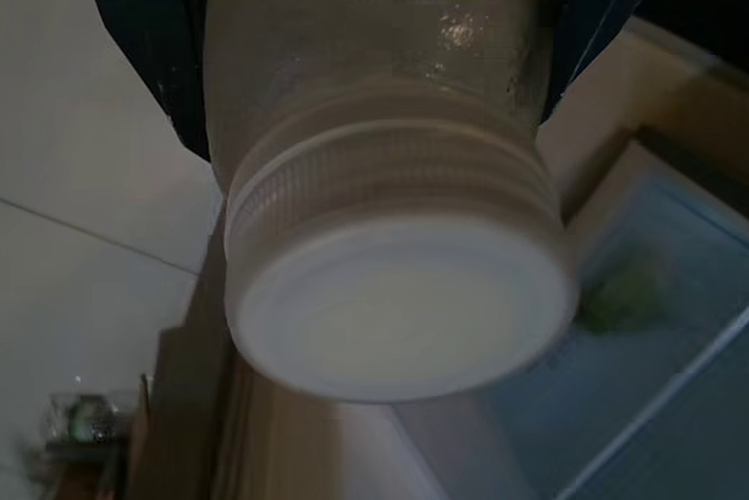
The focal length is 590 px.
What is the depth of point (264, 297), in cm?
6.4
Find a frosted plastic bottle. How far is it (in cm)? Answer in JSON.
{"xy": [378, 46], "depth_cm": 6.6}
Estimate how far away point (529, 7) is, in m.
0.072
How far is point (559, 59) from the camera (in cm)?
7.7
